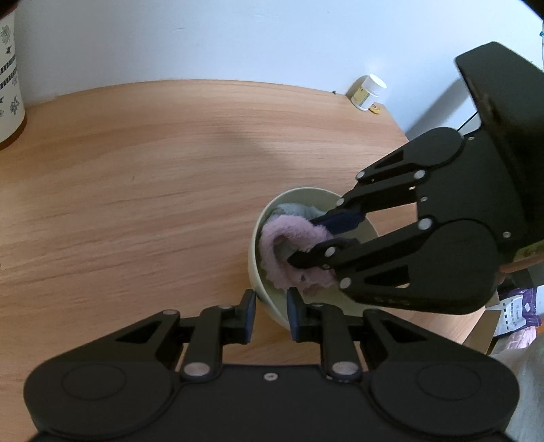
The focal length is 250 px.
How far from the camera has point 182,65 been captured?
0.277 m

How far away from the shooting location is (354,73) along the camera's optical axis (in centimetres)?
38.4

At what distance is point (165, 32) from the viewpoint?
0.218m

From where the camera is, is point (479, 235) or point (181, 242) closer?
point (479, 235)

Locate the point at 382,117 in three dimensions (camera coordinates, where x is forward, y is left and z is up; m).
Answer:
(0.453, -0.228, 0.241)

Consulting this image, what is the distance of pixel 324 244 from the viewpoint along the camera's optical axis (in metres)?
0.168

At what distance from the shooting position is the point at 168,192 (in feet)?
0.750

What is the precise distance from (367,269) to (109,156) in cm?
26.0

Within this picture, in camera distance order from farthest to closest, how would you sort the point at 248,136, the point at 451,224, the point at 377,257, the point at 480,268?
1. the point at 248,136
2. the point at 377,257
3. the point at 451,224
4. the point at 480,268

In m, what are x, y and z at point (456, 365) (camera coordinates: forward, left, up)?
(0.049, -0.050, -0.036)

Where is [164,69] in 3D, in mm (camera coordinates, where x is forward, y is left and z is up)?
(272, 148, 224)

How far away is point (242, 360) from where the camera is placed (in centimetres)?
19.2

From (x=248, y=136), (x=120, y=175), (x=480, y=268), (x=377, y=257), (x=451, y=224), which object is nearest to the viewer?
(x=480, y=268)

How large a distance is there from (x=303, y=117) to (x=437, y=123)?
516 millimetres

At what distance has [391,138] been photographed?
429mm

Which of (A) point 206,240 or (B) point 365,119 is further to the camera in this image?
(B) point 365,119

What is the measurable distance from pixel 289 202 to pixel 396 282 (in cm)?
10.0

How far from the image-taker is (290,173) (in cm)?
29.3

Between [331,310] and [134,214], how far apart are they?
0.191m

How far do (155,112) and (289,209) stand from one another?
0.214m

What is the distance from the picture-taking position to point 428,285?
0.316ft

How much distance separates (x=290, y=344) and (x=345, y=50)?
430 mm
